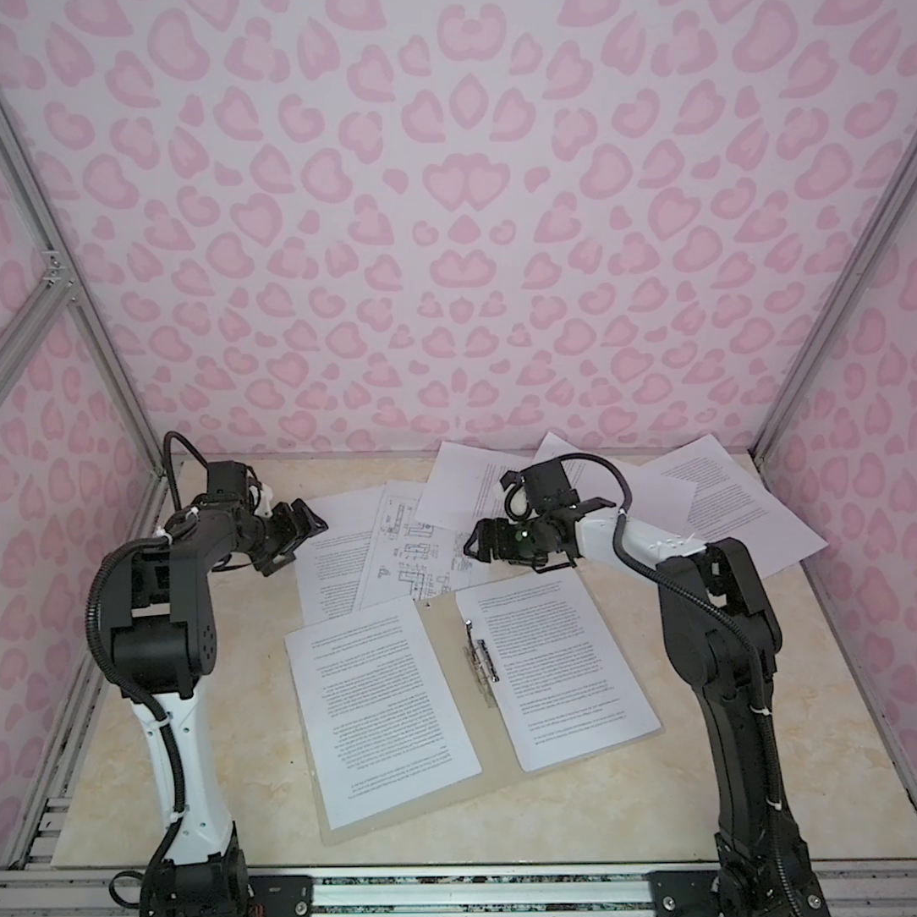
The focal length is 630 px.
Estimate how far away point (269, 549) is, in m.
0.944
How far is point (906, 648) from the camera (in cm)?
91.7
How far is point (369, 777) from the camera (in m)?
0.849
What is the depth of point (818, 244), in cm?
94.9
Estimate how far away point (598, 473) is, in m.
1.207
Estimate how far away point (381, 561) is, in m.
1.078
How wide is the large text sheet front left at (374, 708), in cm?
20.0
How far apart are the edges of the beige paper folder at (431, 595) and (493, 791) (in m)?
0.305
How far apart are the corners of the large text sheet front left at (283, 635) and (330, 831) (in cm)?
29.2
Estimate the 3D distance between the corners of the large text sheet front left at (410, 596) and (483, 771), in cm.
28.6
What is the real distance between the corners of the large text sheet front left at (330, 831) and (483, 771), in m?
0.214
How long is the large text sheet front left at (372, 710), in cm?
29.0
